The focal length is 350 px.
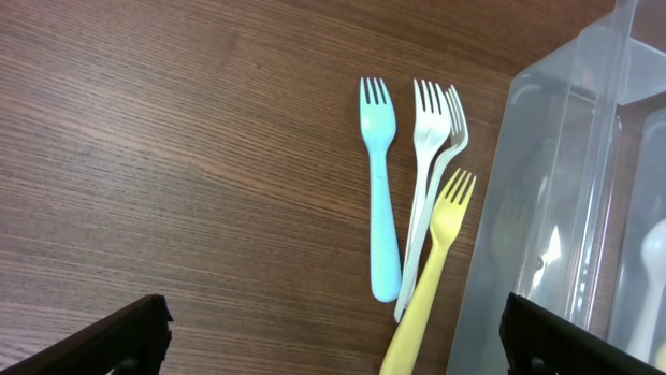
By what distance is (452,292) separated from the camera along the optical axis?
25.5 centimetres

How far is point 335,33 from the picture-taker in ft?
0.83

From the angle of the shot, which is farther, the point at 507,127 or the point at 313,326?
the point at 507,127

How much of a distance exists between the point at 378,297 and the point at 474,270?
3.12 inches

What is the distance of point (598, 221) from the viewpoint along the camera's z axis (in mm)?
288

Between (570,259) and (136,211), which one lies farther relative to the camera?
(570,259)

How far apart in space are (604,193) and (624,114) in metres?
0.07

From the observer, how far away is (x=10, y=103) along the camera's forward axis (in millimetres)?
207

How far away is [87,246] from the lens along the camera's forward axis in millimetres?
209

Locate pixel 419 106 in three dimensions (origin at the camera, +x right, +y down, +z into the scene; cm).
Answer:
(6.1, -5.7, 24.5)

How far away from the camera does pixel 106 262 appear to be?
0.21m

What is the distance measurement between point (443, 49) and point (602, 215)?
7.62 inches

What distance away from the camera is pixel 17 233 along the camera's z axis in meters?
0.20

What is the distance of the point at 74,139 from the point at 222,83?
95 millimetres

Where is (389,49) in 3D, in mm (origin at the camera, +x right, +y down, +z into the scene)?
(42, -103, 261)

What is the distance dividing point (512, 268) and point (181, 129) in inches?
10.25

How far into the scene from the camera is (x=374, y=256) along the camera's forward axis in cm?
23.9

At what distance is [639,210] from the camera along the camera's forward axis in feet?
0.97

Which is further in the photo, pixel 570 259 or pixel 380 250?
pixel 570 259

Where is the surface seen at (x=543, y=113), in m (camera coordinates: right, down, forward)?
(0.173, -0.061, 0.283)

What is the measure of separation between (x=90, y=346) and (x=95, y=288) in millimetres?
173
